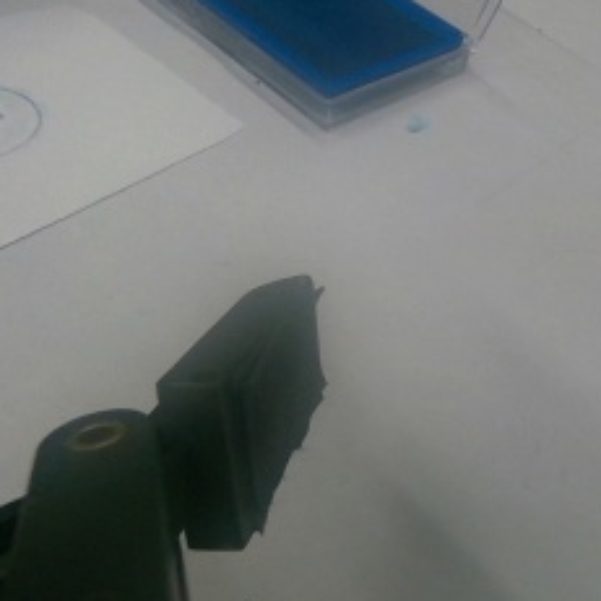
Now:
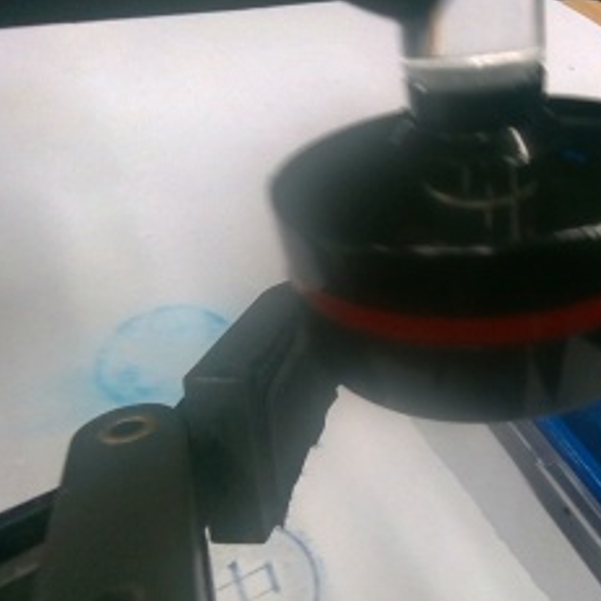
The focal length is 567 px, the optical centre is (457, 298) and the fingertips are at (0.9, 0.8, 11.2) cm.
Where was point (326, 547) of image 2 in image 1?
[46, 97]
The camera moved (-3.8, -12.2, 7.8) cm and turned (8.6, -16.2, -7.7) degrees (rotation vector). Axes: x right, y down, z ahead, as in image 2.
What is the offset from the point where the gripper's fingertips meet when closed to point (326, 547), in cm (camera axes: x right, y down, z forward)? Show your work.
Match in image 1: (46, 97)
Lens distortion: small
Without the rotation = (46, 97) rotated by (-8.6, 16.2, 7.7) degrees = (283, 175)
Parallax in y = 175 - 547 = -372 px
Pixels from centre = 175 - 298 = -123 px
Depth = (focal length × move down - pixels from centre × move ahead) / parallax = (567 × (-12.2) - (-123) × 7.8) / (-372) = (-6917.4 - (-959.4)) / (-372) = -5958 / (-372) = 16.0 cm
Right of the camera = (x - centre x) × depth / focal length = (326 - 457) × 16.0 / 567 = -3.7 cm
Down from the camera = (y - centre y) × depth / focal length = (547 - 298) × 16.0 / 567 = 7.0 cm
Offset = (right, down, depth) - fingertips = (-3.7, 7.0, 16.0) - (0.9, 0.8, 11.2) = (-4.6, 6.2, 4.8) cm
If I closed now, would that point be between the fingertips? no
